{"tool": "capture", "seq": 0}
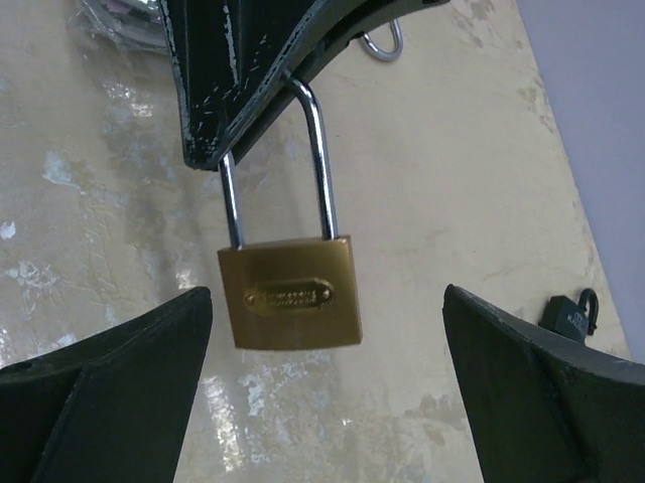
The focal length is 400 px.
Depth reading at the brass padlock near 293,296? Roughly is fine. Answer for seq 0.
about 0.16 m
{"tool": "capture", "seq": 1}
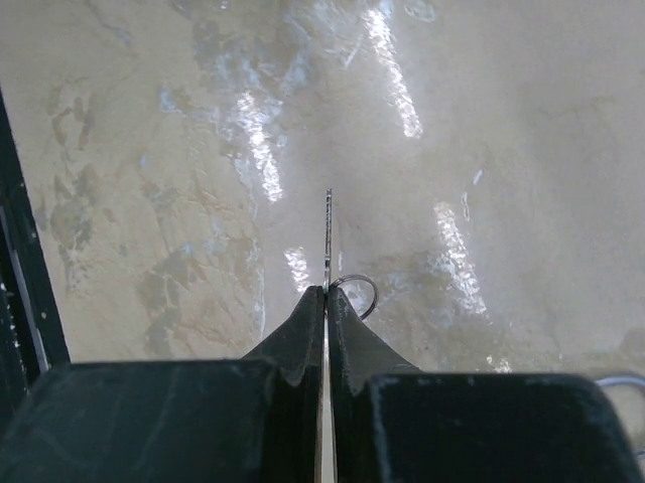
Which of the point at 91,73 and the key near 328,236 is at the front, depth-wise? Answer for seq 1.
the key near 328,236
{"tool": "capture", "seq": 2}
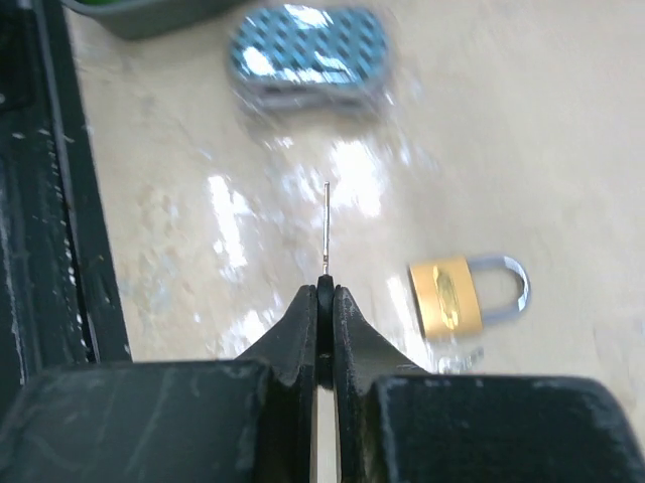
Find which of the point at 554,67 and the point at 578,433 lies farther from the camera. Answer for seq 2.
the point at 554,67
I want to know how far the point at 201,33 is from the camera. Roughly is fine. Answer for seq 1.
about 0.28 m
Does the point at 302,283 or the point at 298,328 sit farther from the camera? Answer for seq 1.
the point at 302,283
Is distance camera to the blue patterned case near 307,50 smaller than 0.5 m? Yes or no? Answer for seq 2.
yes
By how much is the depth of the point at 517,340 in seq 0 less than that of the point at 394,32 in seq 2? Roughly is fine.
0.33 m
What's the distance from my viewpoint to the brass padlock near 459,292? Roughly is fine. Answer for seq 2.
about 0.34 m
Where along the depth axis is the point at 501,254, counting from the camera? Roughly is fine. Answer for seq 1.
about 0.24 m
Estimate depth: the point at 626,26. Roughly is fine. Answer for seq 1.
about 0.22 m
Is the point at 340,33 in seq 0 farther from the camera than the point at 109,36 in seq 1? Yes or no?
no
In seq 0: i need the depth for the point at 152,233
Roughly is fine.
about 0.28 m
